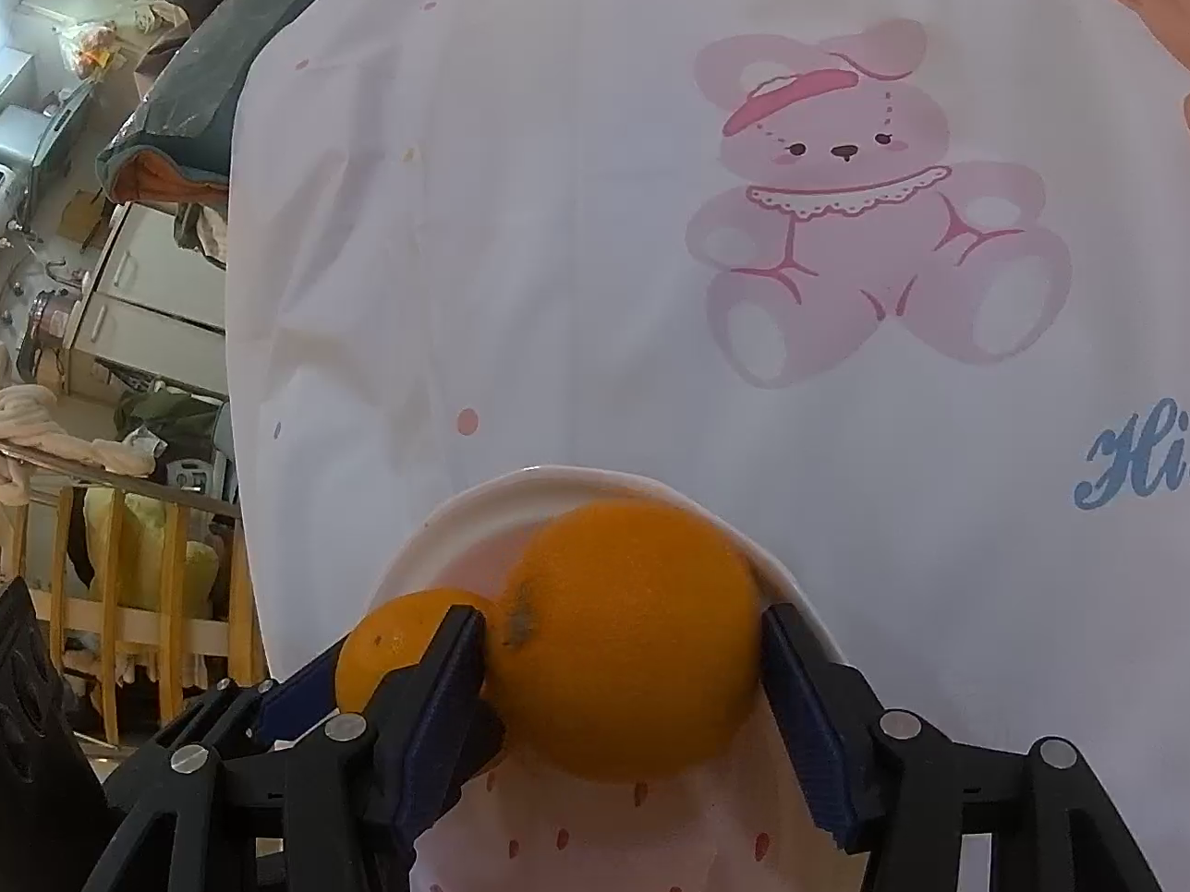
Q: would the orange @ (x=624, y=633) be more than 0.041m across
A: Yes.
